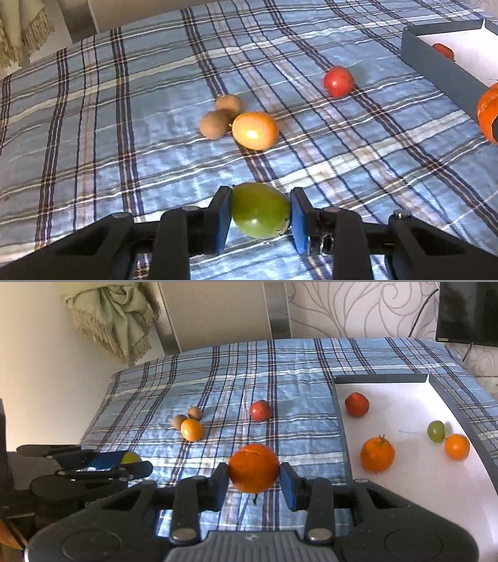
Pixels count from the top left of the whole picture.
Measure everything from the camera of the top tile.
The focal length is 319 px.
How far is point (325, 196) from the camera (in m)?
0.224
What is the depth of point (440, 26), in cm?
36.3
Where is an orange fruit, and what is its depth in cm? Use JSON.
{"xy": [254, 130], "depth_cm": 25.3}
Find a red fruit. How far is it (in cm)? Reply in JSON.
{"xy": [338, 81], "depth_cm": 30.1}
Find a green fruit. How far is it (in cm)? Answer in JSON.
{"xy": [260, 210], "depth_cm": 14.1}
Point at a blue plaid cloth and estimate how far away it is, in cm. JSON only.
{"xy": [113, 109], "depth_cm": 32.4}
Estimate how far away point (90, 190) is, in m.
0.240
